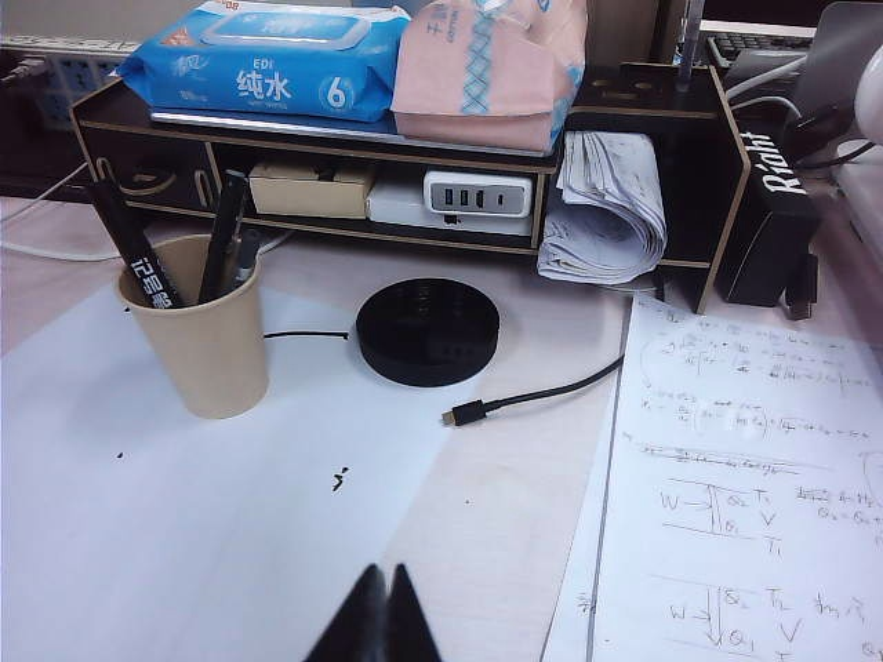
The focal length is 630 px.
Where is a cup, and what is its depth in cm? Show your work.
Position in the image: (207, 345)
Endpoints: (166, 241), (260, 397)
Apparent size = √((260 − 166)² + (397 − 241)²) = 182 px
Real size ≈ 10.9 cm
Depth = focal length × real size / apparent size = 630 × 10.9 / 182 = 37.7 cm
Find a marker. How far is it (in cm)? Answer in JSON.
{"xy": [135, 251], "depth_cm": 34.4}
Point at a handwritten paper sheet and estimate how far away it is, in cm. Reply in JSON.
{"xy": [742, 544], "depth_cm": 32.4}
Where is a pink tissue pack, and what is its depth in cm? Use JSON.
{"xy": [489, 75], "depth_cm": 40.0}
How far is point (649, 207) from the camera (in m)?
0.39
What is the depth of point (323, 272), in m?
0.51
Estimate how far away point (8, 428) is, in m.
0.38
